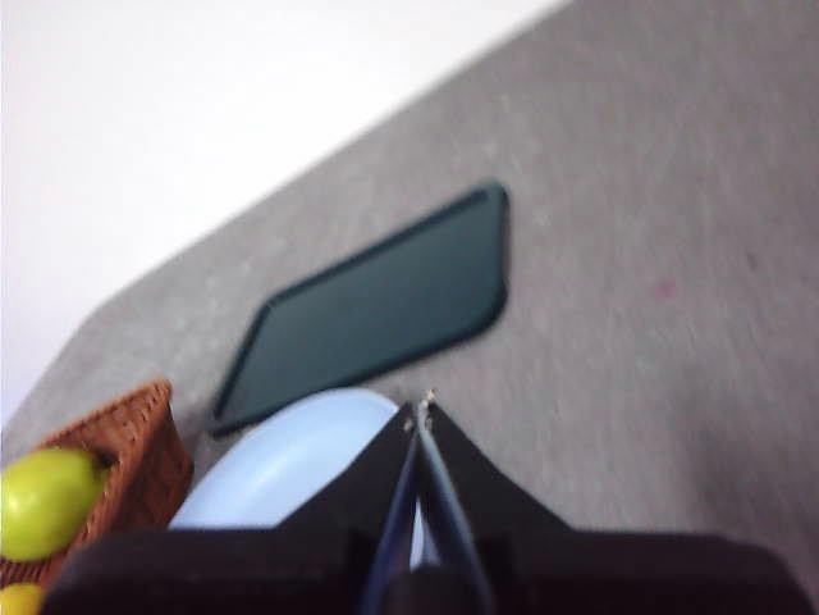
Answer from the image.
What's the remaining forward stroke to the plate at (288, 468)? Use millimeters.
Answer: 193 millimeters
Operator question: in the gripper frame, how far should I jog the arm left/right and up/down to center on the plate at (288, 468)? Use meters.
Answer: 0.08 meters left, then 0.15 meters down
